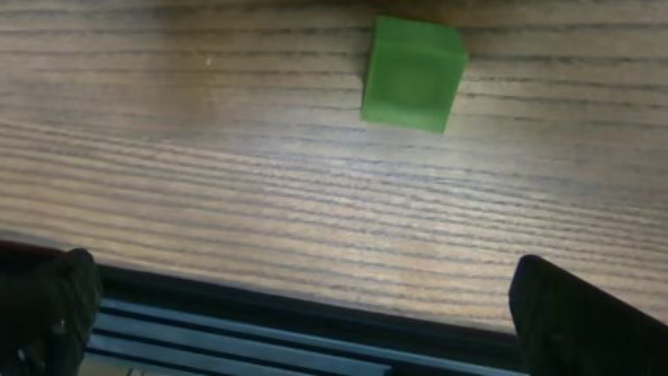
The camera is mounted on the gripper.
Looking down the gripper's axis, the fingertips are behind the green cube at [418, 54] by 45 mm.
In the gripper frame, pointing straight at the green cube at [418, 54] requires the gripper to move up.
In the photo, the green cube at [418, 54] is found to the right of the gripper.
